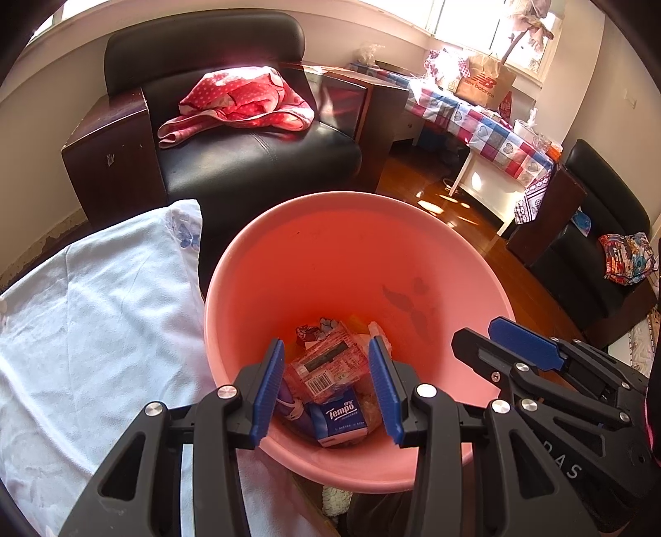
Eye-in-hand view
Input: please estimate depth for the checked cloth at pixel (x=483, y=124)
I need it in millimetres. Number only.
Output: 879
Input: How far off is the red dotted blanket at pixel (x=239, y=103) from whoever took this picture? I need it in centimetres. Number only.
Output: 60.0
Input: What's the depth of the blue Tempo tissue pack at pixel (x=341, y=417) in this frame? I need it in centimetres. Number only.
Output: 24.1
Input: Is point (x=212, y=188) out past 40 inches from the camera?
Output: No
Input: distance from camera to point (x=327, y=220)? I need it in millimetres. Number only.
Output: 227
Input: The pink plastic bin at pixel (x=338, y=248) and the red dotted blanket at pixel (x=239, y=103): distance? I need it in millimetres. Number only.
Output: 672
